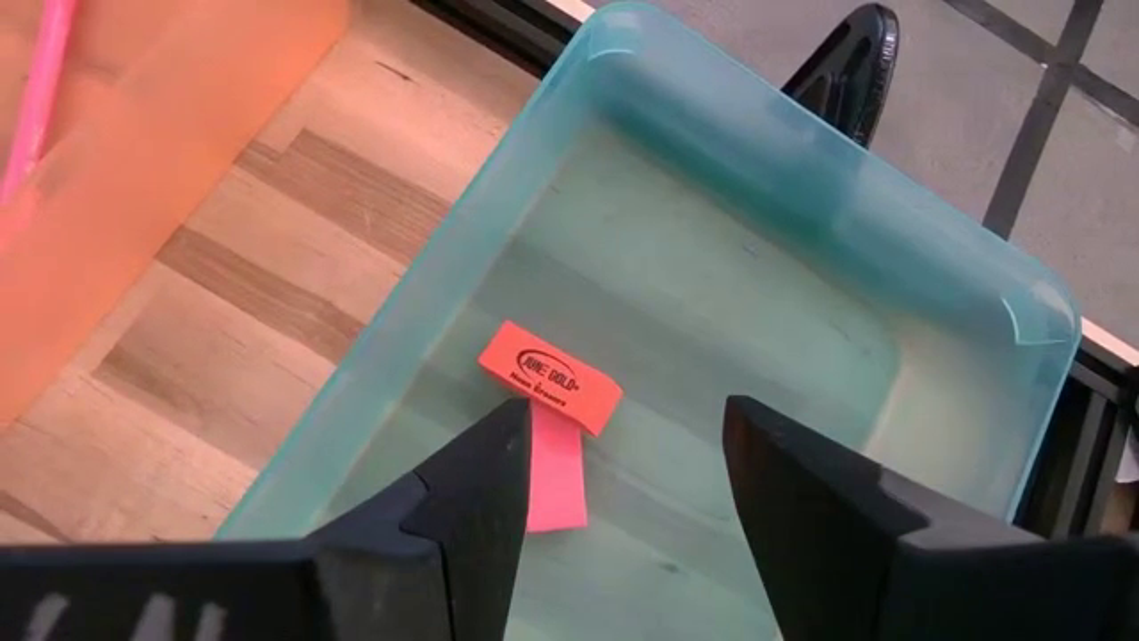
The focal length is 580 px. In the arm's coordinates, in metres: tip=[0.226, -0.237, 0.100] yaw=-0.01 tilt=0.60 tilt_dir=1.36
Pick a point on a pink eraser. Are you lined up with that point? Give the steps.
Pink eraser: pixel (556, 433)
Where the gripper would land if lowered straight down: (570, 435)
Error right in the image ≈ -0.005 m
Error up in the image ≈ 0.001 m
Image right, in the arm's axes = (cos(yaw), sin(yaw)) = (cos(-0.01), sin(-0.01)) = (1.000, -0.010)
Image up, in the arm's axes = (-sin(yaw), cos(yaw)) = (0.010, 1.000)
Move = error right × image right + error up × image up = -0.005 × (1.000, -0.010) + 0.001 × (0.010, 1.000) = (-0.005, 0.001) m
Goal = tip + move = (0.226, -0.237) + (-0.005, 0.001) = (0.221, -0.236) m
Distance to move = √((-0.005)² + 0.001²) = 0.005 m
Lined up (within 0.02 m)? 0.005 < 0.02, so yes
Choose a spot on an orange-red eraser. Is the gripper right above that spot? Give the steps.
Orange-red eraser: pixel (527, 364)
Where the gripper would land if lowered straight down: (570, 435)
Error right in the image ≈ -0.016 m
Error up in the image ≈ 0.026 m
Image right, in the arm's axes = (cos(yaw), sin(yaw)) = (cos(-0.01), sin(-0.01)) = (1.000, -0.010)
Image up, in the arm's axes = (-sin(yaw), cos(yaw)) = (0.010, 1.000)
Move = error right × image right + error up × image up = -0.016 × (1.000, -0.010) + 0.026 × (0.010, 1.000) = (-0.016, 0.026) m
Goal = tip + move = (0.226, -0.237) + (-0.016, 0.026) = (0.210, -0.211) m
Distance to move = √((-0.016)² + 0.026²) = 0.031 m
Lined up (within 0.02 m)? 0.031 ≥ 0.02, so no
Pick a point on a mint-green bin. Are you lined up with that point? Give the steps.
Mint-green bin: pixel (678, 228)
Where the gripper would land if lowered straight down: (570, 435)
Error right in the image ≈ 0.044 m
Error up in the image ≈ 0.084 m
Image right, in the arm's axes = (cos(yaw), sin(yaw)) = (cos(-0.01), sin(-0.01)) = (1.000, -0.010)
Image up, in the arm's axes = (-sin(yaw), cos(yaw)) = (0.010, 1.000)
Move = error right × image right + error up × image up = 0.044 × (1.000, -0.010) + 0.084 × (0.010, 1.000) = (0.045, 0.084) m
Goal = tip + move = (0.226, -0.237) + (0.045, 0.084) = (0.271, -0.153) m
Distance to move = √(0.045² + 0.084²) = 0.095 m
Lined up (within 0.02 m)? 0.095 ≥ 0.02, so no
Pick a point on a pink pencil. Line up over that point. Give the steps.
Pink pencil: pixel (45, 72)
Where the gripper would land if lowered straight down: (570, 435)
Error right in the image ≈ -0.191 m
Error up in the image ≈ 0.125 m
Image right, in the arm's axes = (cos(yaw), sin(yaw)) = (cos(-0.01), sin(-0.01)) = (1.000, -0.010)
Image up, in the arm's axes = (-sin(yaw), cos(yaw)) = (0.010, 1.000)
Move = error right × image right + error up × image up = -0.191 × (1.000, -0.010) + 0.125 × (0.010, 1.000) = (-0.190, 0.127) m
Goal = tip + move = (0.226, -0.237) + (-0.190, 0.127) = (0.036, -0.110) m
Distance to move = √((-0.190)² + 0.127²) = 0.229 m
Already lined up (within 0.02 m)? 0.229 ≥ 0.02, so no
